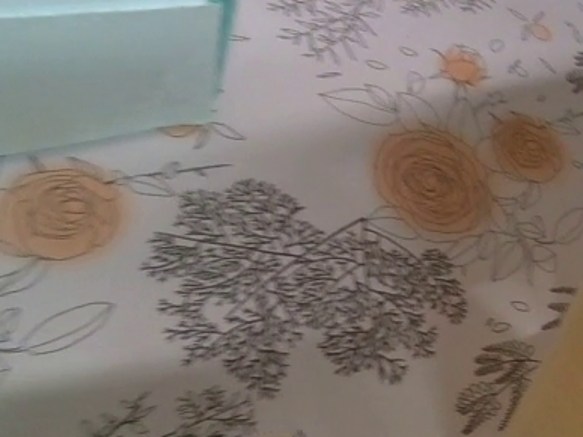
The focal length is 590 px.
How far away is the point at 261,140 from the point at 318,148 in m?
0.017

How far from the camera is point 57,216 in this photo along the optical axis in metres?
0.151

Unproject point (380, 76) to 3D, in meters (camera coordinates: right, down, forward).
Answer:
(0.030, -0.048, 0.200)

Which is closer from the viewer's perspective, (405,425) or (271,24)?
(405,425)

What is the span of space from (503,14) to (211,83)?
13.6 centimetres

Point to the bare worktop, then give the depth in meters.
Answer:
[312, 265], 0.158 meters

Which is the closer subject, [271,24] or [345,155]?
[345,155]

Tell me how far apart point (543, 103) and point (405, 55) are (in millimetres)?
54

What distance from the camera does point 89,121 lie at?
157 millimetres

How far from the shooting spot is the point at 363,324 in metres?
0.152

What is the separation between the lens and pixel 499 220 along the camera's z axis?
0.179 meters

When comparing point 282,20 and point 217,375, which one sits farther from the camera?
point 282,20

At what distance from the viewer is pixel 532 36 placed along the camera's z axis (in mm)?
229

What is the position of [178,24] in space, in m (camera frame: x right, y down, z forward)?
(-0.026, -0.045, 0.141)

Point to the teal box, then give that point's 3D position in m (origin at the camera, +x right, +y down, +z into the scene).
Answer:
(26, 24), at (-0.055, -0.040, 0.130)

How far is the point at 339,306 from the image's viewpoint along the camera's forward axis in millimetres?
153

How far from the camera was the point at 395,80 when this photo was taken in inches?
7.88

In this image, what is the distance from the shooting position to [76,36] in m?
0.135

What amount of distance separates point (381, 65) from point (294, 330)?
0.102 metres
